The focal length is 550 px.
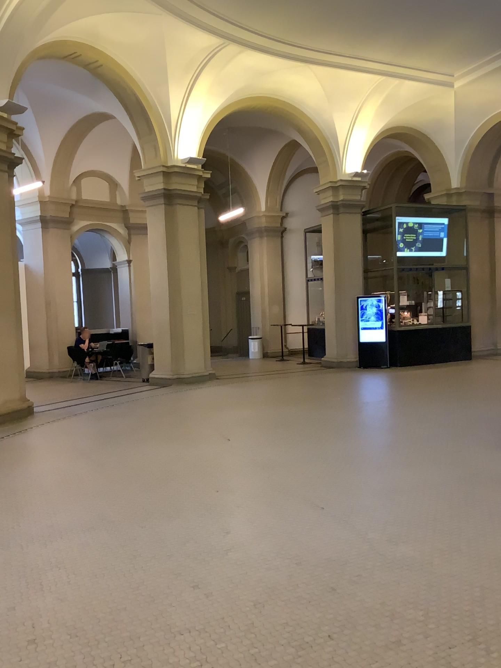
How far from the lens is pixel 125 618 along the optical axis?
2918mm

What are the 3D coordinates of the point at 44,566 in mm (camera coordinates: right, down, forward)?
(-1301, 1520, 3521)

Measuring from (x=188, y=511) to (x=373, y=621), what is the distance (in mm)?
1918

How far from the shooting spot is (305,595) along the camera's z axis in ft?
10.1

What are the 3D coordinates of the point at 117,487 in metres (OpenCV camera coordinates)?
(-1.19, 1.45, 4.98)

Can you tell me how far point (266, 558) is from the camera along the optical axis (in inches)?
139

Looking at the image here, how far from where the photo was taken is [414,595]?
119 inches

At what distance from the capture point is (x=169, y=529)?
13.2ft

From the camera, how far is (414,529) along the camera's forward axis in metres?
3.88

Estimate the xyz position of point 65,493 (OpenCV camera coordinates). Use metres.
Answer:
(-1.62, 1.47, 4.88)

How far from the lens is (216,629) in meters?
2.81

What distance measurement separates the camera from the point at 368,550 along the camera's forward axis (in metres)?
3.59

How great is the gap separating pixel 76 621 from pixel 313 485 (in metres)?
2.48

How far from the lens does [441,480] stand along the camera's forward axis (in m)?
4.88
